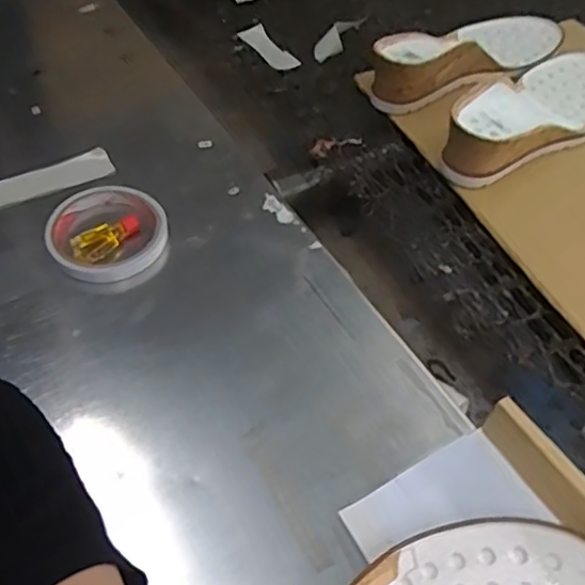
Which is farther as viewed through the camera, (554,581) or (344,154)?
(344,154)

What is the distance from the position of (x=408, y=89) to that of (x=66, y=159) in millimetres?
318

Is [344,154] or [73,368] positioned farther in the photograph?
[344,154]

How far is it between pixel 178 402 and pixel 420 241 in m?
0.24

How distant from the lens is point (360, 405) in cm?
41.4

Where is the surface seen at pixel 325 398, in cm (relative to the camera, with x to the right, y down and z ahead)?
(2.0, 6.7, 41.5)

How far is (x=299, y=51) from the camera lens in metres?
0.70

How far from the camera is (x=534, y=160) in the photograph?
592 mm

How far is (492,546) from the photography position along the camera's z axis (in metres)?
0.34

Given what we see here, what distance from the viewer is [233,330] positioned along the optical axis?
443mm

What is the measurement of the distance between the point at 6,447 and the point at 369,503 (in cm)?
22.8

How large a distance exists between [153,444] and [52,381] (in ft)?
0.27

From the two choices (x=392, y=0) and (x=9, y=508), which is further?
(x=392, y=0)

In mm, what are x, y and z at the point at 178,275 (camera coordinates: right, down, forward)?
(-85, -12, 472)

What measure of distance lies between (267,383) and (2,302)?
0.20 metres

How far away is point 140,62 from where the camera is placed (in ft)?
2.07

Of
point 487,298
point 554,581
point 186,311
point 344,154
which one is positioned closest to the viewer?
point 554,581

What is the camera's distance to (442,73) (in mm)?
615

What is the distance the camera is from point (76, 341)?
43.0 centimetres

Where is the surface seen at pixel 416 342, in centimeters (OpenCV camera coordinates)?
(10.2, 4.1, 55.0)

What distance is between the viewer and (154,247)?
1.572 ft

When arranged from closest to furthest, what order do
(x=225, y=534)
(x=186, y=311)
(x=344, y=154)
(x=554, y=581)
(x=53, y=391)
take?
(x=554, y=581) < (x=225, y=534) < (x=53, y=391) < (x=186, y=311) < (x=344, y=154)
